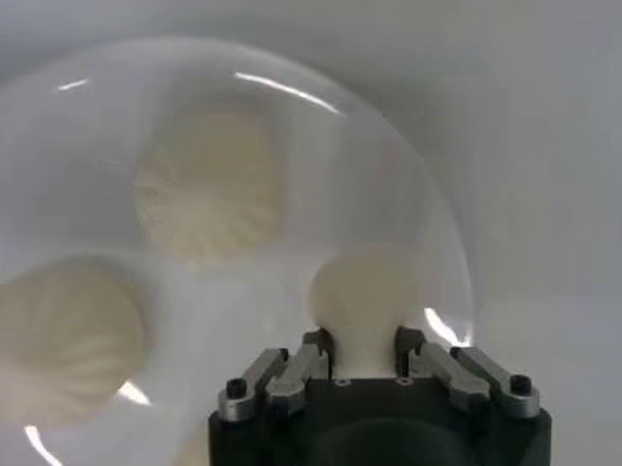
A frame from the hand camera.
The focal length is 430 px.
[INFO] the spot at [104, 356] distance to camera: 23.2 cm
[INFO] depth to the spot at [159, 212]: 24.6 cm
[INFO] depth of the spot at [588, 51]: 28.2 cm
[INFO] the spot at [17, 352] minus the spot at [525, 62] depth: -5.4 cm
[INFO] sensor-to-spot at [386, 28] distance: 26.6 cm
